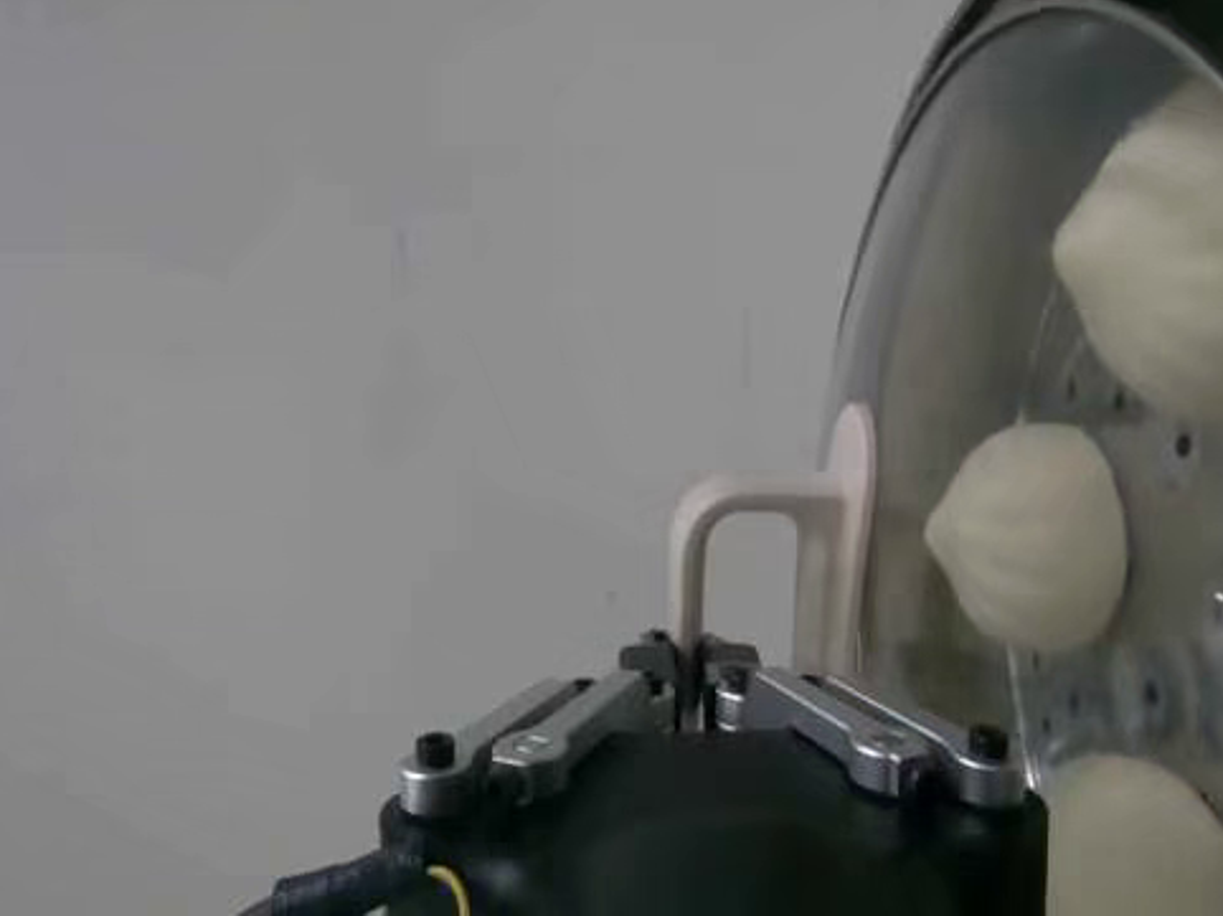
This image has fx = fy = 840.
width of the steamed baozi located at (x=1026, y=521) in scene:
5.9cm
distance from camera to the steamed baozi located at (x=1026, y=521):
26.1cm
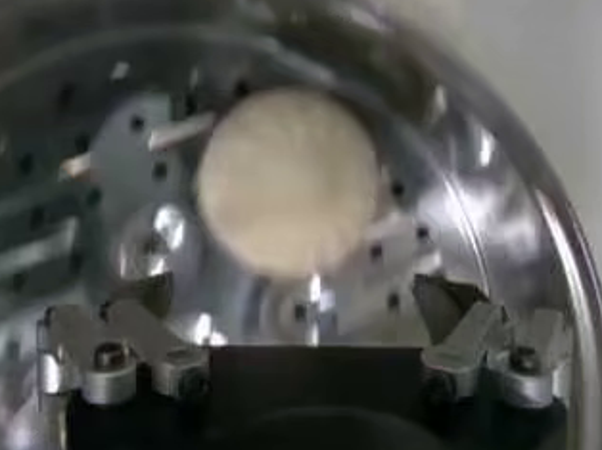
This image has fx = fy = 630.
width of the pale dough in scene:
7.4cm
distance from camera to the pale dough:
23.8cm
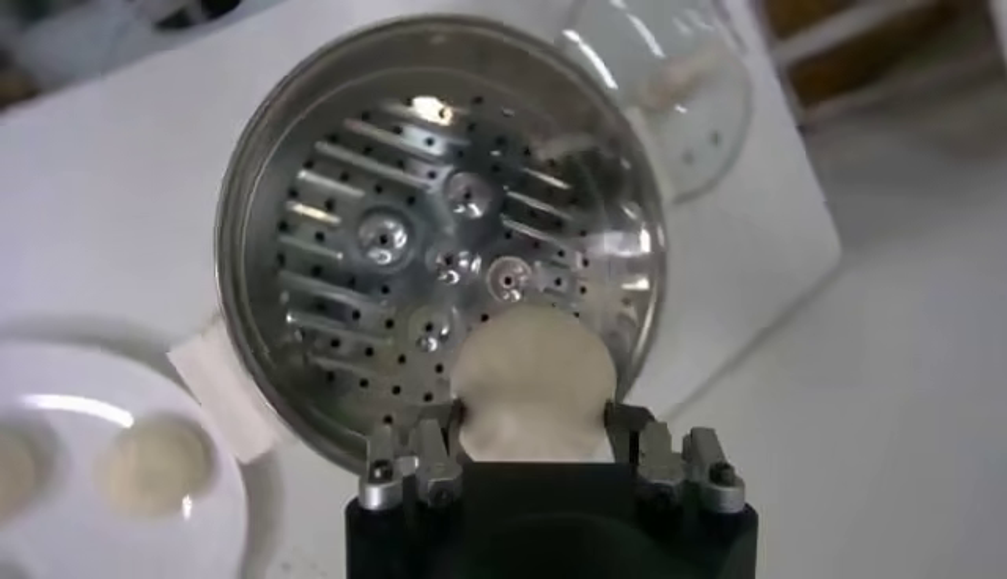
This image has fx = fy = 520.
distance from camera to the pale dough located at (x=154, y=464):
41.9cm
